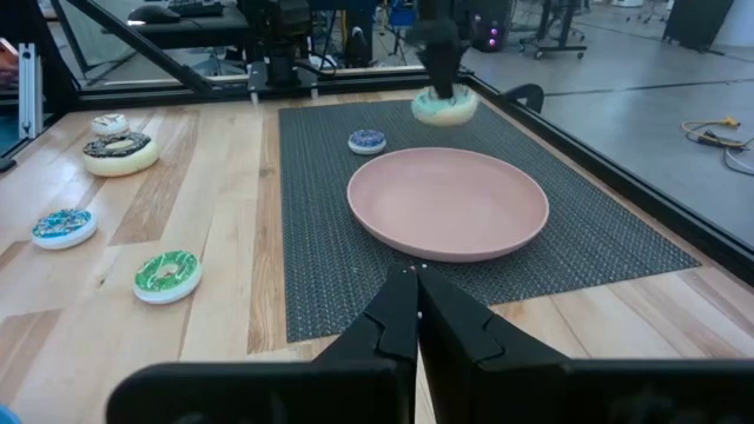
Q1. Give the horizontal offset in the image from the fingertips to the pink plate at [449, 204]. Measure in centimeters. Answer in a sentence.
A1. It's 6.3 cm right.

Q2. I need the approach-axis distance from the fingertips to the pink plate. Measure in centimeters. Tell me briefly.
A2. 28.3 cm from the fingertips.

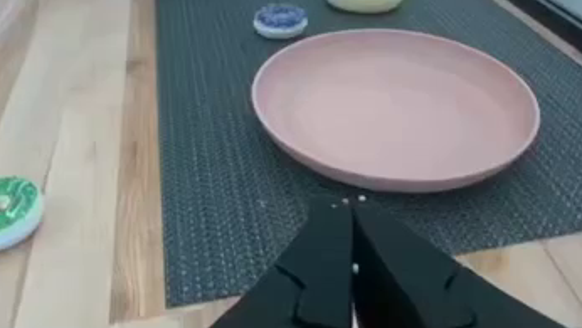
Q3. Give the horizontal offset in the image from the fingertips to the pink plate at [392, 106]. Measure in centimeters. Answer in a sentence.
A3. It's 6.0 cm right.

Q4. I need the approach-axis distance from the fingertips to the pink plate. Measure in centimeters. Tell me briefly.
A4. 28.8 cm from the fingertips.

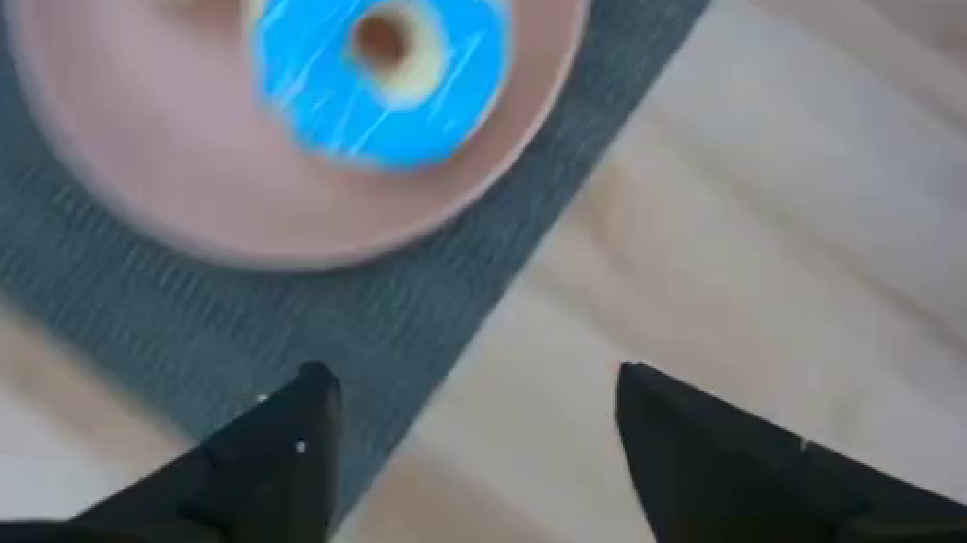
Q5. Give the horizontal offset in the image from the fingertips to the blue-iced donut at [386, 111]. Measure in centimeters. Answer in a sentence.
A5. It's 2.2 cm left.

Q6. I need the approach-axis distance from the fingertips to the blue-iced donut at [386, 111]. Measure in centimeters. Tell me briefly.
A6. 10.7 cm from the fingertips.

